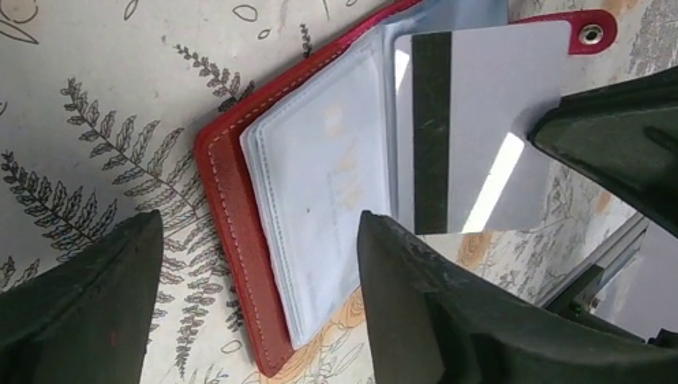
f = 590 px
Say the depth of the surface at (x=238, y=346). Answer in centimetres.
Around 19.7 cm.
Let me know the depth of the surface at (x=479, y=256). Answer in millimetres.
Around 348 mm.
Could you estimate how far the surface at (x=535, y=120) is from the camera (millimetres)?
Around 210 mm.
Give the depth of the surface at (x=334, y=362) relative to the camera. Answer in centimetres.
Around 25.6 cm.
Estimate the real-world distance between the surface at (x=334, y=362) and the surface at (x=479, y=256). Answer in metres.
Around 0.128 m.
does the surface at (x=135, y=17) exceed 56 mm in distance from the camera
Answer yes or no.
Yes.
